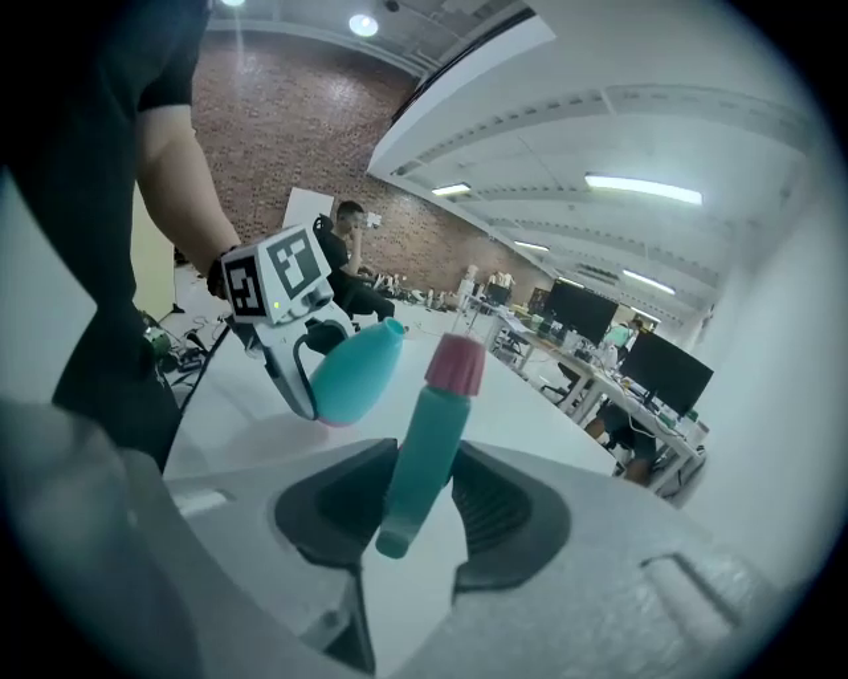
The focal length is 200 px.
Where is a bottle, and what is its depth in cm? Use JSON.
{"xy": [354, 373], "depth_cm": 18.4}
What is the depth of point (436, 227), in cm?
470.1
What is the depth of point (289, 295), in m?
0.150
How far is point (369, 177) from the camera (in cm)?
345.9
